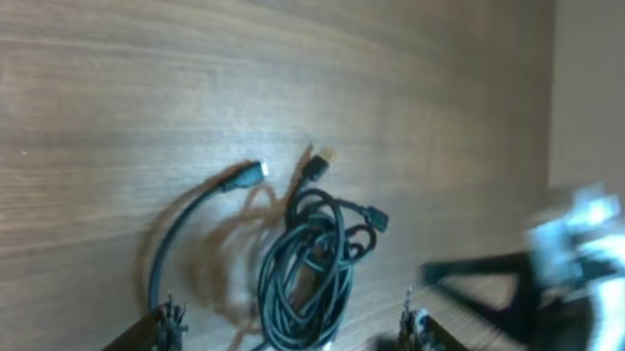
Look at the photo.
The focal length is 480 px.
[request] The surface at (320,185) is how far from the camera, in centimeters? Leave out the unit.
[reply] 41.3
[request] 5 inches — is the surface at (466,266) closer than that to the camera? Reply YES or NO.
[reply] NO.
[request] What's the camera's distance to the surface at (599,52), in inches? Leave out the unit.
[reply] 33.2
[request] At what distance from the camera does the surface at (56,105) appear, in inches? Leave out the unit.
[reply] 9.7
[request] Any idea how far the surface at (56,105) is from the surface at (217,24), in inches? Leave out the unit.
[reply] 4.8
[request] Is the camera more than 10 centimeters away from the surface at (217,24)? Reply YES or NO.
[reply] YES.
